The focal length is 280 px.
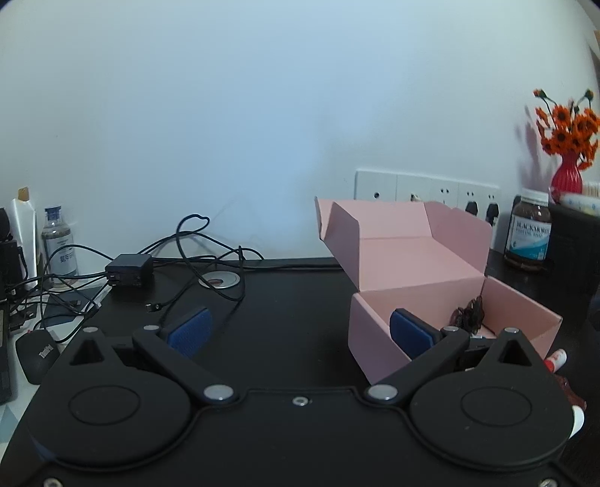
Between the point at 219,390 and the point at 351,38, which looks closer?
the point at 219,390

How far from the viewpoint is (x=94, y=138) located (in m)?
0.375

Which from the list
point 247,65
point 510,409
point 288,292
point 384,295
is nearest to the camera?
point 510,409

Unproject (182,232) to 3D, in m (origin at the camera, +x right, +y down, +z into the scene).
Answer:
(-0.202, -0.021, 0.453)

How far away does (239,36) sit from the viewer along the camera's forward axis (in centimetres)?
38.8

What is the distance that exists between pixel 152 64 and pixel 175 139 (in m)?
0.157

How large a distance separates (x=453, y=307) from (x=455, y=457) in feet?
0.882

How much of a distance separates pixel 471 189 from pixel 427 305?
44.3cm

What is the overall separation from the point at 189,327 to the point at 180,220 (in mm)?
383

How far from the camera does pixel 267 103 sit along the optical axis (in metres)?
0.433

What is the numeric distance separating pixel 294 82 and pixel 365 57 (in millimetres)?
155

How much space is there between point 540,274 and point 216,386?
0.631 meters

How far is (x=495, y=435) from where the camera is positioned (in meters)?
0.037

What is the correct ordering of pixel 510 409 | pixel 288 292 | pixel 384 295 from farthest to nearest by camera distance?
pixel 288 292 > pixel 384 295 > pixel 510 409

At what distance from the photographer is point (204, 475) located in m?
0.034

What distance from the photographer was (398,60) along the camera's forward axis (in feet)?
1.487

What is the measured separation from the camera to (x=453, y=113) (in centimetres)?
50.5

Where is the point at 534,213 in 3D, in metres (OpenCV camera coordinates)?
(0.462, -0.060, 0.409)

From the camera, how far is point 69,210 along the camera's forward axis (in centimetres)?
39.2

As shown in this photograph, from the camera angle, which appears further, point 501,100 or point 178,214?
point 501,100

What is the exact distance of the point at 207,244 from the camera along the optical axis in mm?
467

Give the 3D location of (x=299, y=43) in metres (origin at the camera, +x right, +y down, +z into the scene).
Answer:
(-0.003, -0.364, 0.413)
